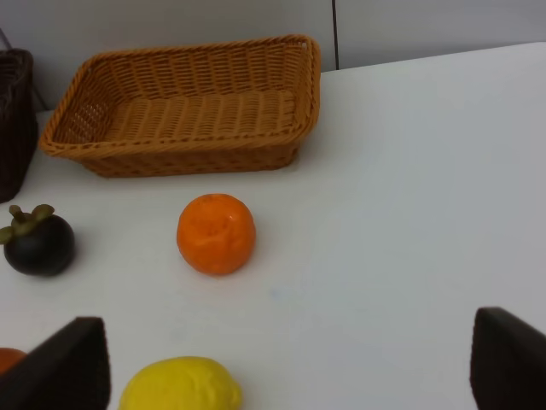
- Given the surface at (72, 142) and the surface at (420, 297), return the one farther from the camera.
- the surface at (72, 142)
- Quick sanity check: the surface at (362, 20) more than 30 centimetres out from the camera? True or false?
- true
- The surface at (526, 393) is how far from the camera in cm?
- roughly 9.6 centimetres
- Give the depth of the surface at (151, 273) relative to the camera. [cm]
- roughly 48.4 centimetres
